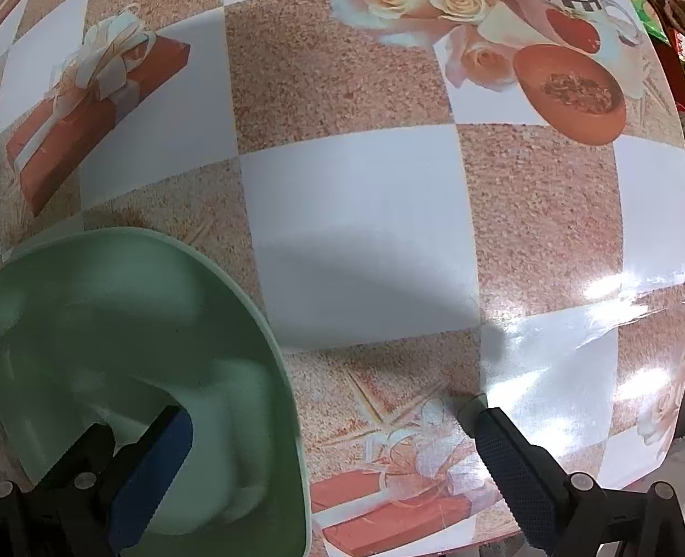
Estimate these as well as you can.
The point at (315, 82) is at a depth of 8.0 cm.
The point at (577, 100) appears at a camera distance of 7.8 cm.
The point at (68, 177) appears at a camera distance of 8.2 cm.
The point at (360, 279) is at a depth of 8.8 cm.
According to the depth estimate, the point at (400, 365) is 9.1 cm from the camera.
